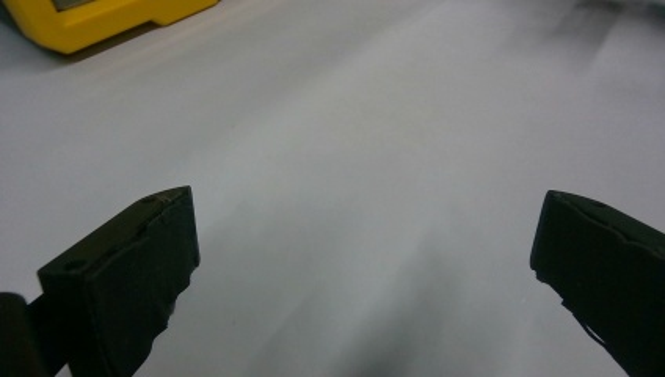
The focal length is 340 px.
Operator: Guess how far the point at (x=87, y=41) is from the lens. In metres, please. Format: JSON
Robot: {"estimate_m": 0.213}
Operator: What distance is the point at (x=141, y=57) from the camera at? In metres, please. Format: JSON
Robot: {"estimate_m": 0.226}
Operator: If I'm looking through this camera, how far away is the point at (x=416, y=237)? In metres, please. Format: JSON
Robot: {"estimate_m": 0.161}
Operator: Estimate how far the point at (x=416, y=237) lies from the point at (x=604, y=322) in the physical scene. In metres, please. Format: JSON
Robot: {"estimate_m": 0.093}
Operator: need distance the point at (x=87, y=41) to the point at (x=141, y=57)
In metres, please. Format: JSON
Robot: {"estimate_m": 0.031}
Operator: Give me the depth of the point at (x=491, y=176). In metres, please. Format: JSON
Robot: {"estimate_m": 0.188}
